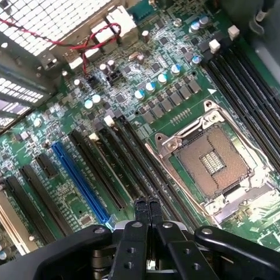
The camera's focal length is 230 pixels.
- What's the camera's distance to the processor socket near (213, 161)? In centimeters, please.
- The processor socket near (213, 161) lies at roughly 21.9 centimeters from the camera.
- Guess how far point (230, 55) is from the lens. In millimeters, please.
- Relative to the camera, point (230, 55) sits at a depth of 218 millimeters.
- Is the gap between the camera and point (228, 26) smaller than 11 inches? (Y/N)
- Y
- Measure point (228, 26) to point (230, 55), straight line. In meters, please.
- The 3D distance between point (228, 26) and point (230, 55) comes to 0.029 meters.
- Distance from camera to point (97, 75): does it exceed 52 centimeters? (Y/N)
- N
